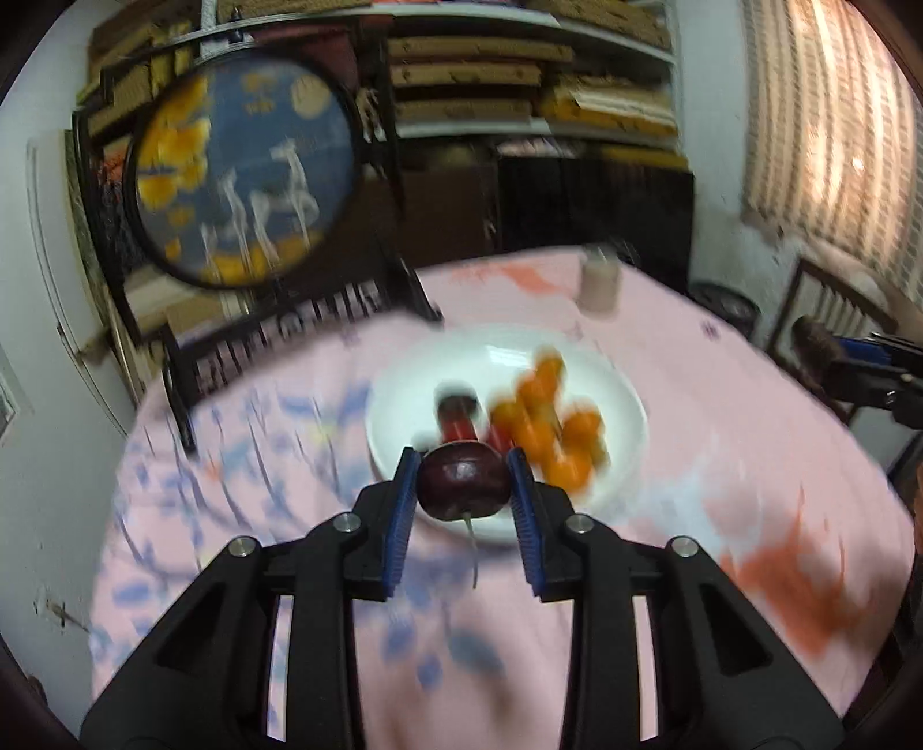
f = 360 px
<question>Do you know how wide the dark wrinkled fruit seen at (x=462, y=477) is?</question>
<answer>3 cm.</answer>
<question>How far is the pink cloth seen at (x=751, y=469) from the dark wrinkled fruit seen at (x=462, y=477)?</question>
<answer>34 cm.</answer>
<question>Ranking the pink cloth seen at (x=751, y=469) and the white plate seen at (x=485, y=357) by distance from the camera, which comes out farther?</question>
<answer>The white plate.</answer>
